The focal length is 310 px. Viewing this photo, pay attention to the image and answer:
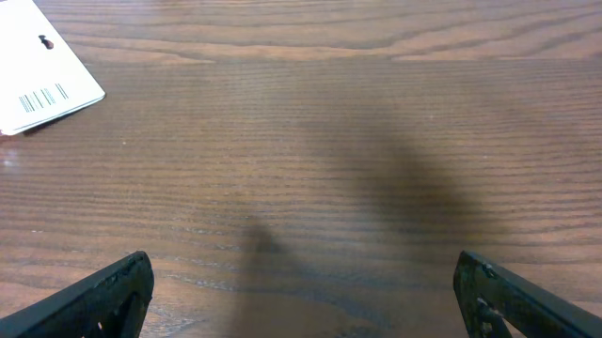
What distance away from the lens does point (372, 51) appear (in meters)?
0.238

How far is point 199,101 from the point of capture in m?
0.219

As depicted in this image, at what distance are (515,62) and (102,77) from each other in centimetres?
31.5

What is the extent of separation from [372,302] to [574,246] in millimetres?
108

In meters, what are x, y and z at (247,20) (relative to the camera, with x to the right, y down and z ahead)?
(-0.045, -0.131, 0.269)

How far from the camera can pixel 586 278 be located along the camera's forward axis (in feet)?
0.476

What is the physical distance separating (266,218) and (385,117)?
0.102 metres

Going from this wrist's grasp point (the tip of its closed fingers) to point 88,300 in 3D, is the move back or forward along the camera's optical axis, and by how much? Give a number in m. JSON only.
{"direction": "back", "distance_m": 0.026}

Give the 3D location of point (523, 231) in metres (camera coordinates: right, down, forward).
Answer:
(0.118, 0.033, 0.158)

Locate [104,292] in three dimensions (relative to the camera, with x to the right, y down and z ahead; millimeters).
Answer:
(-47, 30, 74)

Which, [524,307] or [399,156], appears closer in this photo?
[524,307]

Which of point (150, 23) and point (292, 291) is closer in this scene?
point (292, 291)

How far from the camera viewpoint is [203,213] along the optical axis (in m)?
0.173

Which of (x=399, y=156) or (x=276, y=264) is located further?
(x=399, y=156)

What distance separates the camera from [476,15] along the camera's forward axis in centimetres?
25.7

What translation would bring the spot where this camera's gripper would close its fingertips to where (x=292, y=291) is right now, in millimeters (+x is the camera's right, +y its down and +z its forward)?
(-3, 26, 54)

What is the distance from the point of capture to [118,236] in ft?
0.551

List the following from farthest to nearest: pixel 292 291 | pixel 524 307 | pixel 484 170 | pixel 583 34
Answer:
pixel 583 34
pixel 484 170
pixel 292 291
pixel 524 307

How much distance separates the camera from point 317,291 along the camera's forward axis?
0.487 feet

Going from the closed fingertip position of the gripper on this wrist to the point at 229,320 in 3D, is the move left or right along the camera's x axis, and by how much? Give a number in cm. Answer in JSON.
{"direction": "left", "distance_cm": 3.2}

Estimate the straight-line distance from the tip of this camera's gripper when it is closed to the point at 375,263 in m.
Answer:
0.072

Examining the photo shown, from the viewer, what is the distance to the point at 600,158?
0.587 feet

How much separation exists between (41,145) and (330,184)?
0.197 metres

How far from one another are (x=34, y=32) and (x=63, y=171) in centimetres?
16.6

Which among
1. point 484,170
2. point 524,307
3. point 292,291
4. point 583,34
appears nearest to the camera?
point 524,307

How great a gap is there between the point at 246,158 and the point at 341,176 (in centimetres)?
6.0

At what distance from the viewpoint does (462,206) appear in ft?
0.550
